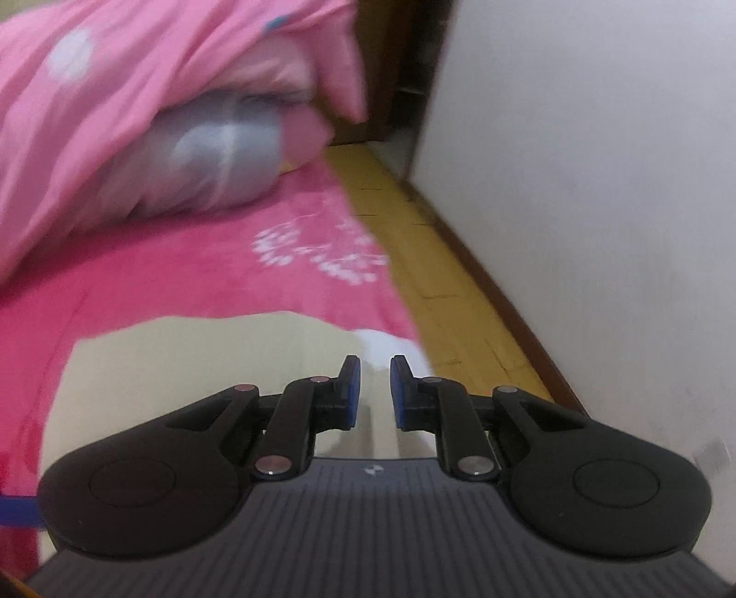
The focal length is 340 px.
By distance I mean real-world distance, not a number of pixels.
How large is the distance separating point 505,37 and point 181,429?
1301mm

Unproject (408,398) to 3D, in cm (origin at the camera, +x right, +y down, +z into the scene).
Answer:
(1.0, 3.2, 9.6)

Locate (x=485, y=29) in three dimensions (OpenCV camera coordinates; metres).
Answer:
(0.411, -0.946, 0.962)

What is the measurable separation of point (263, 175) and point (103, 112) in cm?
20.9

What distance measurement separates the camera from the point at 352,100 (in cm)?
47.0

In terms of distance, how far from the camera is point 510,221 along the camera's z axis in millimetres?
1033

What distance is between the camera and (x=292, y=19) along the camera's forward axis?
12.02 inches

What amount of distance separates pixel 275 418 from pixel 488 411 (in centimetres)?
5.5

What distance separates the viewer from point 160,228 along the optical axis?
0.35 meters

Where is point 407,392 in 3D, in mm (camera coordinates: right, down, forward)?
(10, 31, 98)

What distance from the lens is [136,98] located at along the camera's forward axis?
240 millimetres

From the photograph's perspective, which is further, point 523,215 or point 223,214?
point 523,215

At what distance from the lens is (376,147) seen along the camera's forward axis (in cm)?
203.0

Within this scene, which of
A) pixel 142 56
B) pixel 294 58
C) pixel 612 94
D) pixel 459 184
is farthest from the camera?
pixel 459 184

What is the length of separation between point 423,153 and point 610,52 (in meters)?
1.00

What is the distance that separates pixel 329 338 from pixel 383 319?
0.363ft

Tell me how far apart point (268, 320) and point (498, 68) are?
1170 millimetres

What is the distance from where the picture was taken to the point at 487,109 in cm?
105.5

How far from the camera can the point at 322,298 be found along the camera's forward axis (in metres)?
0.33

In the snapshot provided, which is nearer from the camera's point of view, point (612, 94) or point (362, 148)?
point (612, 94)

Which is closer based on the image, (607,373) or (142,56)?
(142,56)

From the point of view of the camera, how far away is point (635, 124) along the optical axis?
0.57 metres

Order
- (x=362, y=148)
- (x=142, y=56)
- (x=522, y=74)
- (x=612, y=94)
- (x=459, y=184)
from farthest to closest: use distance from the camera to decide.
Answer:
(x=362, y=148) > (x=459, y=184) > (x=522, y=74) > (x=612, y=94) > (x=142, y=56)
